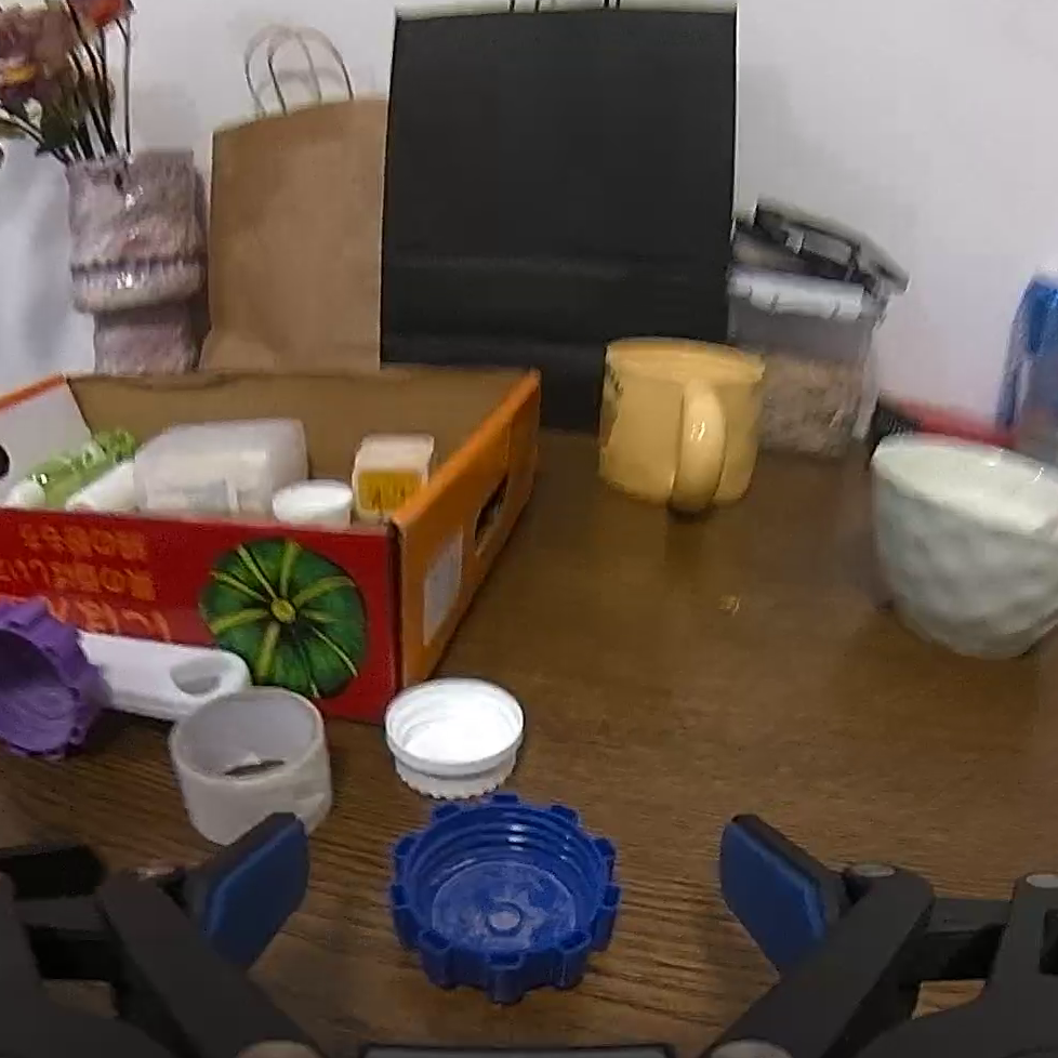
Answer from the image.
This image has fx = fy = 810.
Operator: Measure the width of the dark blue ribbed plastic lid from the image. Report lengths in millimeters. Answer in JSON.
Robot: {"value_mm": 53}
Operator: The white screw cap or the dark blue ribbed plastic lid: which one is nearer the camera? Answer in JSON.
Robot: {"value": "dark blue ribbed plastic lid"}
